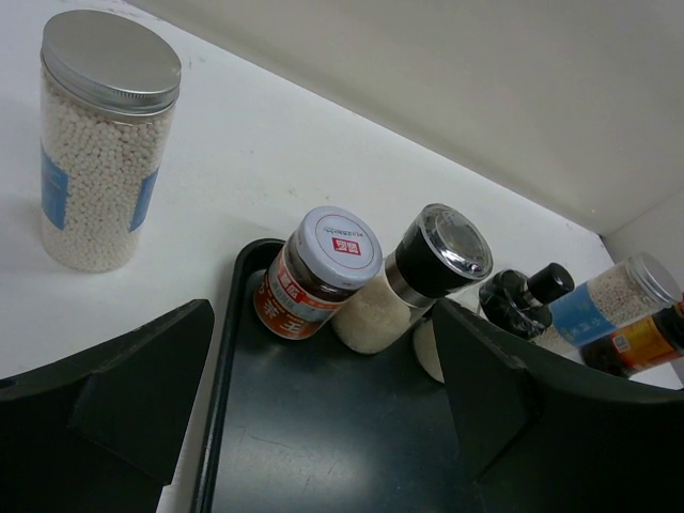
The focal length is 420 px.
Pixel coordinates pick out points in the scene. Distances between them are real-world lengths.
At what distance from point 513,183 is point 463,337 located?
2.330 feet

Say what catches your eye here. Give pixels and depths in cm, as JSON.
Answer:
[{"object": "black-capped grinder", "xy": [428, 262], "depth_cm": 27.0}, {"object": "silver-topped cylinder", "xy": [96, 150], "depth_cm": 20.0}, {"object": "grey-lidded jar", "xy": [315, 273], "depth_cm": 26.3}]

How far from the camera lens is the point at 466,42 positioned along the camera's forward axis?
549 millimetres

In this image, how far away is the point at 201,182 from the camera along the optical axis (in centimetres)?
37.4

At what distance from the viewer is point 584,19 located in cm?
53.0

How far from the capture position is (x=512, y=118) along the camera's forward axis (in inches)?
25.24

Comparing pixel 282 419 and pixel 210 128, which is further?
pixel 210 128

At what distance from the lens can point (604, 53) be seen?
0.57m

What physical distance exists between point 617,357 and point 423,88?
0.44 metres

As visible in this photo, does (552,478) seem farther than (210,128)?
No

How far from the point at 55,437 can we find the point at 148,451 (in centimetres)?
3.7

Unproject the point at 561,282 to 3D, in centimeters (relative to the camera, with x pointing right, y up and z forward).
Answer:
(16.3, -1.5, 29.8)

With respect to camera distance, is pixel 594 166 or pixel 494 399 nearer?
pixel 494 399

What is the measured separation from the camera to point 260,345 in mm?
312

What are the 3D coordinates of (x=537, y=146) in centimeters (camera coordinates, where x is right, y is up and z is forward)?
(33.6, 19.1, 68.6)

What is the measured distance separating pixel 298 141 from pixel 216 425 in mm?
334

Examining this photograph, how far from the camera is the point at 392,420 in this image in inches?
13.17

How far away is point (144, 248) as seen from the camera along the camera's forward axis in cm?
31.0
